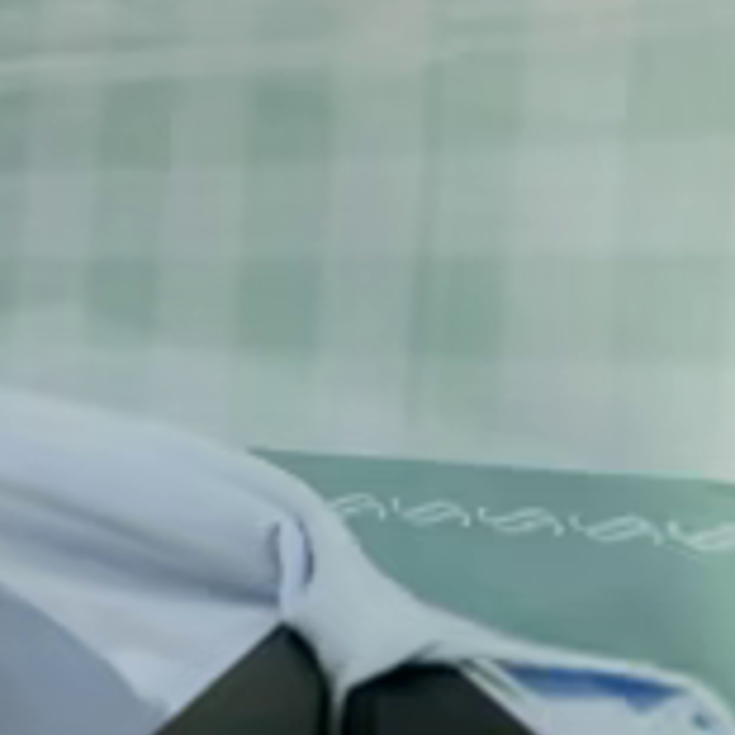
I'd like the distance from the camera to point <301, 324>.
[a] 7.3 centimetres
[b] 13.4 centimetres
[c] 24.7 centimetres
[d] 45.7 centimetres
[d] 45.7 centimetres
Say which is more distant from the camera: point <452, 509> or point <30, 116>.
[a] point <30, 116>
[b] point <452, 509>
[a] point <30, 116>
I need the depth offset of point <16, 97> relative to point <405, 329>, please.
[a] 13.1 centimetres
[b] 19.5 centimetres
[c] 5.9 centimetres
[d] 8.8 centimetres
[d] 8.8 centimetres
